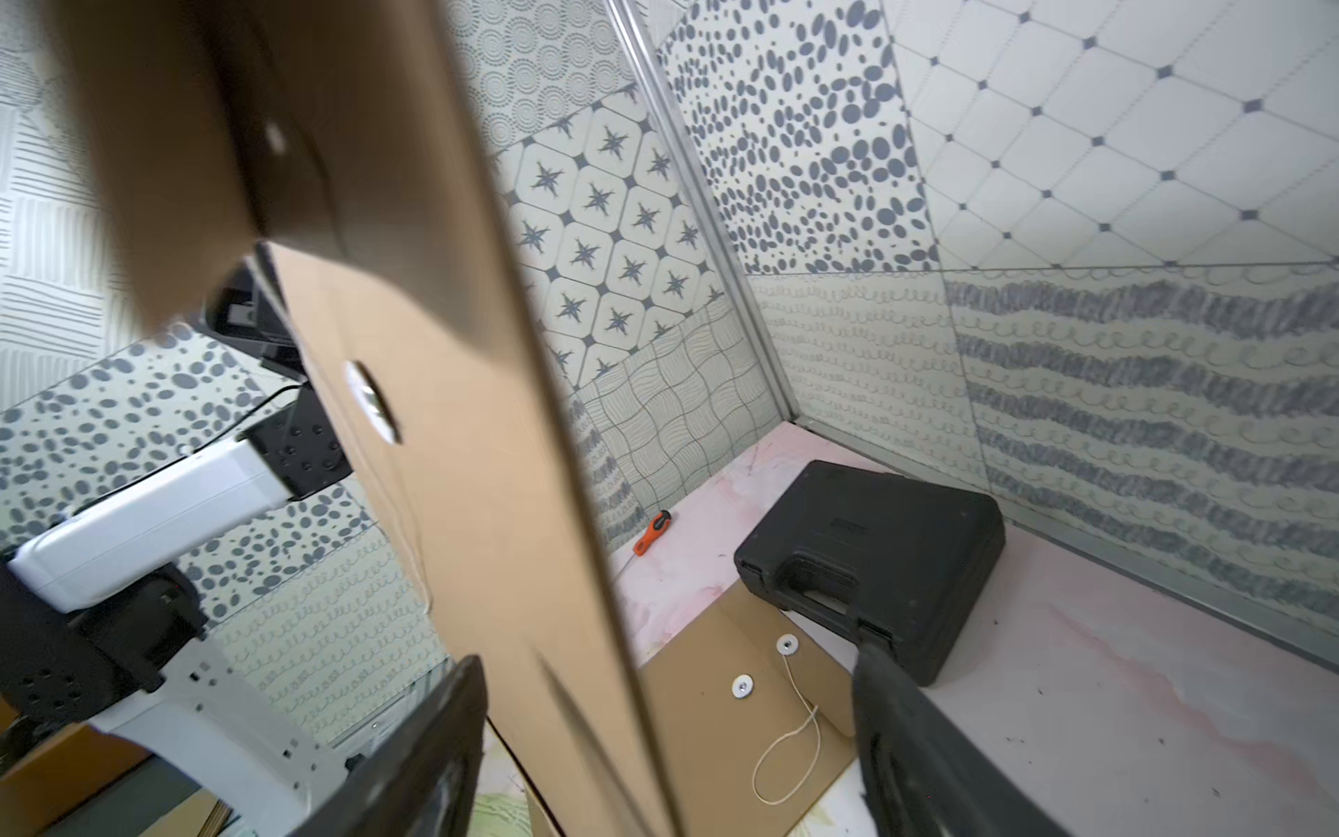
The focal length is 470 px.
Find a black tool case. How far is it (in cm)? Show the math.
Location: (872, 550)
Opposite edges: (828, 628), (909, 479)
Size in pixels = √((909 - 828)² + (628 - 479)²) = 170 px
Actual size ≈ 18.5 cm
Depth = focal length · actual size / size in pixels = 470 · 18.5 / 170 = 51.1 cm
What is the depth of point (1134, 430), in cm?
38.4
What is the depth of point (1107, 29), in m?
0.278
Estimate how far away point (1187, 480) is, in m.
0.369
